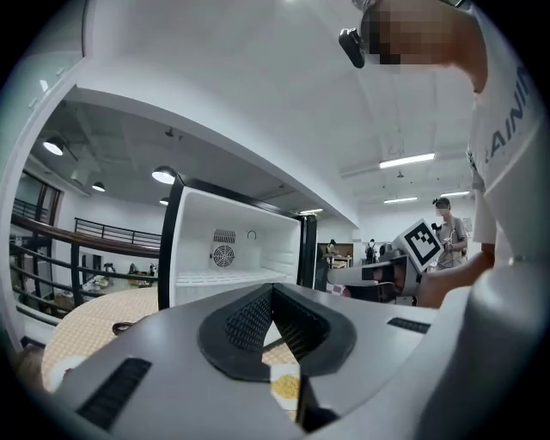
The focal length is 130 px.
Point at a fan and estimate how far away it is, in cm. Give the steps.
Pixel: (224, 255)
Edge pixels: (215, 264), (231, 248)
Apparent span = √((231 − 215)² + (264 − 248)²) = 23 px
True span ≈ 8.3 cm
Distance from the camera = focal length × true span ÷ apparent span = 130 × 8.3 ÷ 23 = 46.9 cm
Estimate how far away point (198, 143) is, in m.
2.358
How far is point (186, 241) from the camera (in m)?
0.381
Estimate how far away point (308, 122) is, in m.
2.276
